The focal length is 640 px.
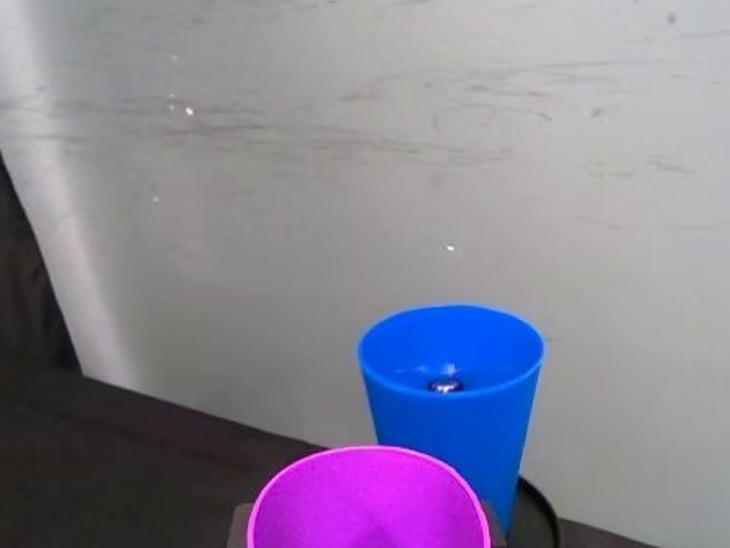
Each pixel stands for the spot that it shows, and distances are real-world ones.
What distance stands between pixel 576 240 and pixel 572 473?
284mm

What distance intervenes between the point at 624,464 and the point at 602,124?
1.193 ft

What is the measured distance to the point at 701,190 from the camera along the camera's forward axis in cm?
56.4

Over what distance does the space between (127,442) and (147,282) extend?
1.618 feet

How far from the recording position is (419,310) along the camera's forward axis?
0.823 ft

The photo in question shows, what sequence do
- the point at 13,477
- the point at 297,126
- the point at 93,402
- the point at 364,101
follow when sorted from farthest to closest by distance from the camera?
the point at 297,126 → the point at 364,101 → the point at 93,402 → the point at 13,477

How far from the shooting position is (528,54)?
583 mm

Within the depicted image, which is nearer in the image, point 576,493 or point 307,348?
point 576,493

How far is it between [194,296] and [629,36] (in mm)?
612

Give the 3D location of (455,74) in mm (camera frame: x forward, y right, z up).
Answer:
(616, 83, 184)

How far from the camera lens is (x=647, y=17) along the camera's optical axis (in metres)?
0.534

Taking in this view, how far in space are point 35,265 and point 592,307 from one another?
28.45 inches

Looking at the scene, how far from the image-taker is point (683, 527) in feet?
2.297

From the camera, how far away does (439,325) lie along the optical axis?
253 mm

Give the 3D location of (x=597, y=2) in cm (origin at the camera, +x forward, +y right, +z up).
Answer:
(54.5, 18.6, 21.8)

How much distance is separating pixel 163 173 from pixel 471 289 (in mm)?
423

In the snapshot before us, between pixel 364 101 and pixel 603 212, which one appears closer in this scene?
pixel 603 212

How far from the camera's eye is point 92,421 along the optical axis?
0.496 metres

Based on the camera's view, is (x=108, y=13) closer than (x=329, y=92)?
No

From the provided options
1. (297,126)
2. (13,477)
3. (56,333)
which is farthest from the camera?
(56,333)

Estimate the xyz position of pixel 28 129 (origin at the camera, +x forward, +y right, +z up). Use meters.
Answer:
(0.907, -0.487, 0.209)

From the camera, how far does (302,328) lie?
2.708ft

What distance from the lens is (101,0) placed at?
0.761 metres
